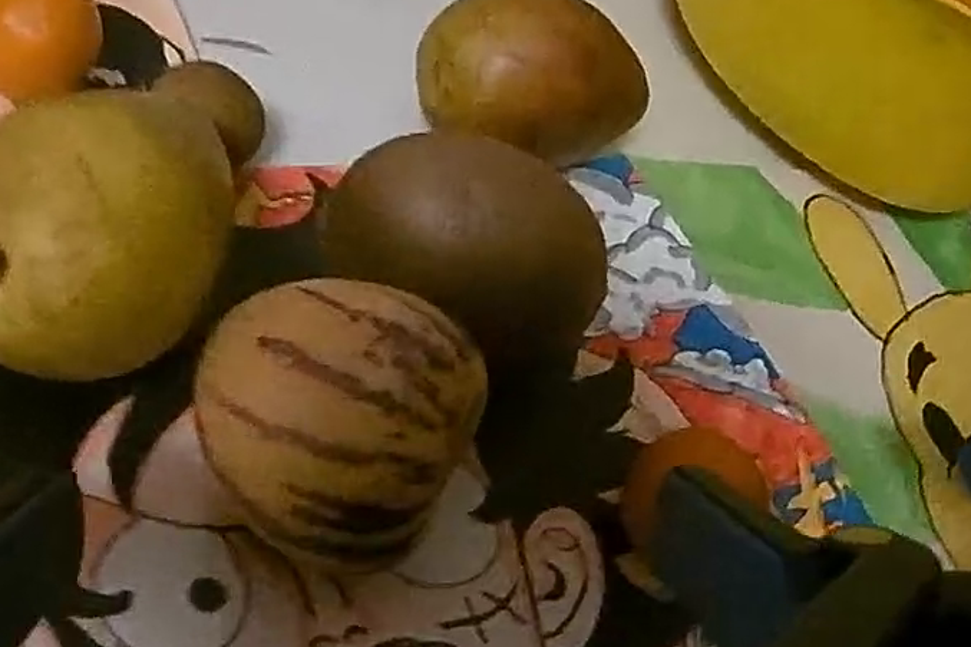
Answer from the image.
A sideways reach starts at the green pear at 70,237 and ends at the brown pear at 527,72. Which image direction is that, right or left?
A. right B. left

A

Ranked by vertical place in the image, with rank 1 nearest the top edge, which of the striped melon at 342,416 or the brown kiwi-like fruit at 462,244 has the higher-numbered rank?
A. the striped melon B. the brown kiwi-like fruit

A

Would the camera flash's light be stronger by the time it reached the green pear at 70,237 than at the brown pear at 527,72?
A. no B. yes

B

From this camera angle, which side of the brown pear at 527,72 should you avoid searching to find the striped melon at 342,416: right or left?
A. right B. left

A

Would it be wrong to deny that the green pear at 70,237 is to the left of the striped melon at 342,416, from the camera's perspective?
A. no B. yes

B

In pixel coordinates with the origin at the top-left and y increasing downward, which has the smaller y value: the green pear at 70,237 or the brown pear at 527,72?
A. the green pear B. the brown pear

B

